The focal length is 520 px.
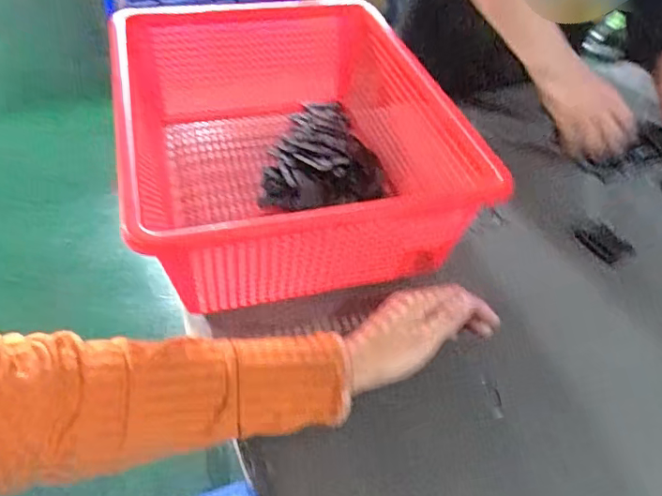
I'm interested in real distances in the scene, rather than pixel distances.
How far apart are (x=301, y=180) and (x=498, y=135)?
34.0cm

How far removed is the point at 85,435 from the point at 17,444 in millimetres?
42

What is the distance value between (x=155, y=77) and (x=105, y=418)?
469 mm

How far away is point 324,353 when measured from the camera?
1.255ft

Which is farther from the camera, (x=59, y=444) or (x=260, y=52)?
(x=260, y=52)

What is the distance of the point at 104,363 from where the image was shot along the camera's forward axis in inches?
13.01

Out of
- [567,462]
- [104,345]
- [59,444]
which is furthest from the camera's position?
[567,462]

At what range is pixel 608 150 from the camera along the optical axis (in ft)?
2.244

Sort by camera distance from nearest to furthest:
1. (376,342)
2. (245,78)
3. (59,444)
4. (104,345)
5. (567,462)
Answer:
(59,444)
(104,345)
(376,342)
(567,462)
(245,78)

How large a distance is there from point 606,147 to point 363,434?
0.493 m

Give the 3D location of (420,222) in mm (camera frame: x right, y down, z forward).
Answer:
(75, -21, 443)

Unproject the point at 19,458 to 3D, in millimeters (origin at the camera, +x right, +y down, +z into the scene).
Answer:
(-175, 118, 289)

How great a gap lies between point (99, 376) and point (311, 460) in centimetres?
20.6

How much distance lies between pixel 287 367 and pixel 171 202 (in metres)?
0.267

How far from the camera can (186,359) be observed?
13.89 inches

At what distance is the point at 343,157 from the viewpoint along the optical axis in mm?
612

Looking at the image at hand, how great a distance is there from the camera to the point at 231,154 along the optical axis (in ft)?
2.071

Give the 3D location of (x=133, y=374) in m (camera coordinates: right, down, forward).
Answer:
(-0.127, 0.082, 0.335)

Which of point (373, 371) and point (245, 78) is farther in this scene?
point (245, 78)

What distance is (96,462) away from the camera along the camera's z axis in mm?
326

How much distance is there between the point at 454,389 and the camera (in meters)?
0.468

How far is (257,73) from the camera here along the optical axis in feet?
2.225

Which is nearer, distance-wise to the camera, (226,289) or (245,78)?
(226,289)
